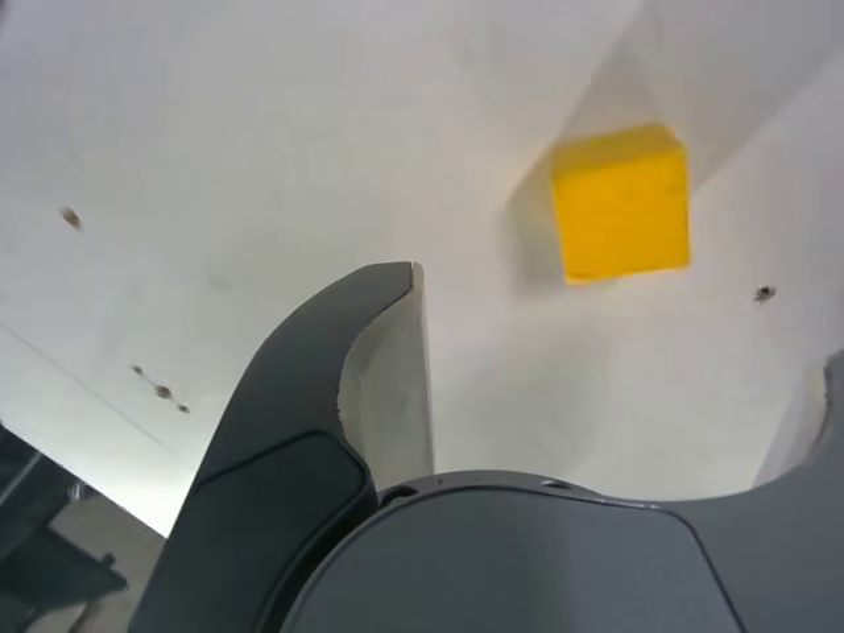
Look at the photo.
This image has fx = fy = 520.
**Question:** check: width of the yellow cube at (623, 181) < 2 cm? True or false?
**Answer:** false

**Question:** Along the viewing direction, how far away is the yellow cube at (623, 181)? Round it.
**Answer:** ~16 cm

